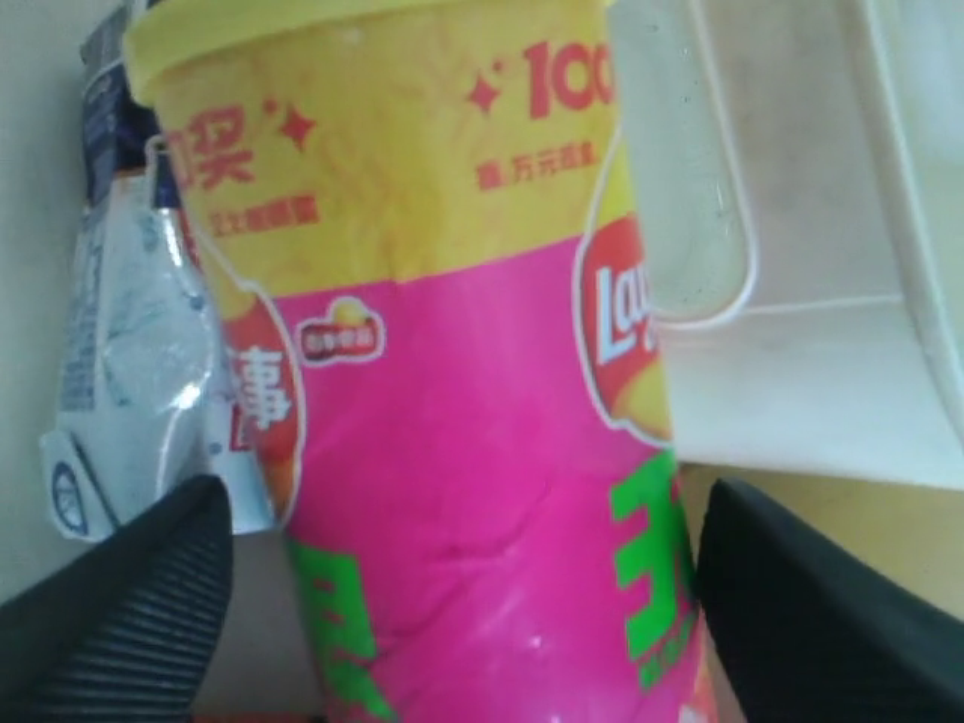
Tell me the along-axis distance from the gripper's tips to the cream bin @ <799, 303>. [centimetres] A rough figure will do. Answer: About 1 cm.
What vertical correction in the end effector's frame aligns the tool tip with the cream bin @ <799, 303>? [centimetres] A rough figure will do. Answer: 3 cm up.
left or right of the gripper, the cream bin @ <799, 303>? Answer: Right.
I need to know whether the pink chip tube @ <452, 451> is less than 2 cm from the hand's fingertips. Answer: No.
